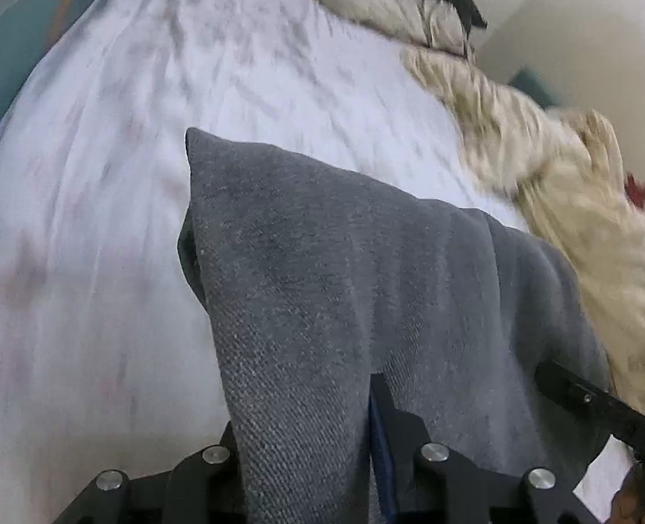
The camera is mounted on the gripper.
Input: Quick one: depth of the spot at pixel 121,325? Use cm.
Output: 25.4 cm
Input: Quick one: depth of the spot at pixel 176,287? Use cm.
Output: 29.4 cm
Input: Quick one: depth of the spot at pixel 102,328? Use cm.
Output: 24.3 cm
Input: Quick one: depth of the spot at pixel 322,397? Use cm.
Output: 10.1 cm
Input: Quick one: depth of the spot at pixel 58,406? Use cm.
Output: 19.5 cm
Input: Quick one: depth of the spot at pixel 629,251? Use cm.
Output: 52.1 cm
